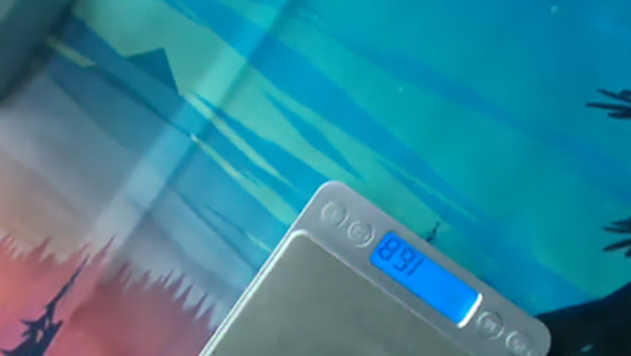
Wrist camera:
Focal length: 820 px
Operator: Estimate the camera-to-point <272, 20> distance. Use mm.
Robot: around 329 millimetres
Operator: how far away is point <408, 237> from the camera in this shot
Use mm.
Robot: around 307 millimetres
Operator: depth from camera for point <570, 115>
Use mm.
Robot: around 324 millimetres
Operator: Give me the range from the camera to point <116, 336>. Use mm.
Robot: around 312 millimetres
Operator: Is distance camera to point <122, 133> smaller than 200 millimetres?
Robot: no
